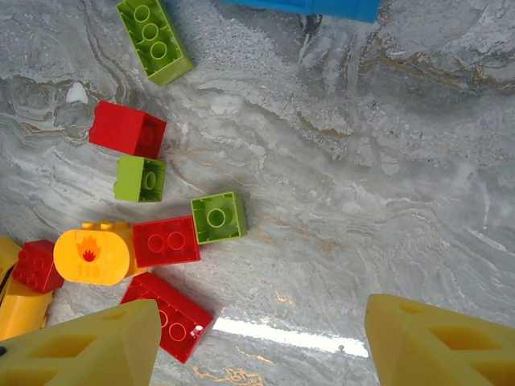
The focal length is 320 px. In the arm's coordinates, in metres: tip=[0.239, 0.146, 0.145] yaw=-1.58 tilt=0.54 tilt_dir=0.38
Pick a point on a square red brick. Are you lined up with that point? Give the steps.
Square red brick: pixel (36, 266)
Going straight down, the gripper lands at: (302, 253)
Error right in the image ≈ -0.204 m
Error up in the image ≈ -0.010 m
Image right, in the arm's axes = (cos(yaw), sin(yaw)) = (cos(-1.58), sin(-1.58)) = (-0.009, -1.000)
Image up, in the arm's axes = (-sin(yaw), cos(yaw)) = (1.000, -0.009)
Move = error right × image right + error up × image up = -0.204 × (-0.009, -1.000) + (-0.010) × (1.000, -0.009) = (-0.008, 0.204) m
Goal = tip + move = (0.239, 0.146) + (-0.008, 0.204) = (0.231, 0.350) m
Length of the move = √((-0.008)² + 0.204²) = 0.204 m
Lined up (within 0.02 m)? 0.204 ≥ 0.02, so no
